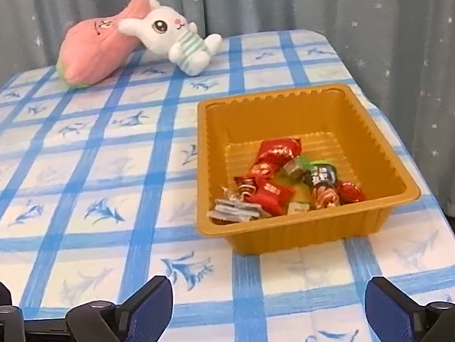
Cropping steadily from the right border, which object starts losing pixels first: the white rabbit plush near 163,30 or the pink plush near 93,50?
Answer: The white rabbit plush.
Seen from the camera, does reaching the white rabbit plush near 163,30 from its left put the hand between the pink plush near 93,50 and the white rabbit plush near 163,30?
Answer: Yes.
